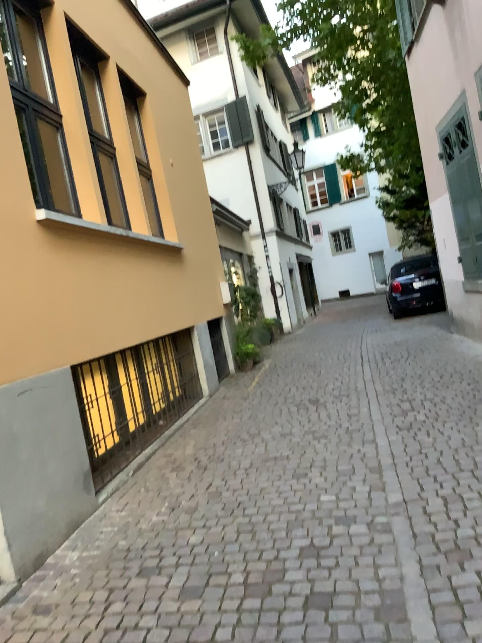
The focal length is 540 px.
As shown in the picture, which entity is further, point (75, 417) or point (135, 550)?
point (75, 417)

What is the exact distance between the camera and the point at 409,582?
7.29 ft

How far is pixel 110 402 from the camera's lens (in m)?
4.50

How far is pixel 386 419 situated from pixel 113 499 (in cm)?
226

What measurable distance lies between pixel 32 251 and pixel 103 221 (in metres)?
1.30

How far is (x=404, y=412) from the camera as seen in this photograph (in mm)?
4574

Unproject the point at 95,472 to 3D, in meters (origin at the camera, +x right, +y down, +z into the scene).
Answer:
(-1.03, 1.13, 3.85)

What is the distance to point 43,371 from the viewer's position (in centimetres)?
335

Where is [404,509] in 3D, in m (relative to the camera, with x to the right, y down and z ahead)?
(0.87, 1.03, 2.85)

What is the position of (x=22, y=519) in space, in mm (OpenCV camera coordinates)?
(-1172, 1108, 2910)

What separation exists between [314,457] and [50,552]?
1.83m

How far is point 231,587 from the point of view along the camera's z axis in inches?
94.1

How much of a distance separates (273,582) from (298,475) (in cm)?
125

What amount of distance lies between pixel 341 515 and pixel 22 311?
2192 millimetres

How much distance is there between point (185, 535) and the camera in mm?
2977

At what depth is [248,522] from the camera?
3.00 m

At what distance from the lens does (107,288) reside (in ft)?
14.9

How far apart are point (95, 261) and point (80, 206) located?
0.49m

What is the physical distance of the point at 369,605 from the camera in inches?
83.6
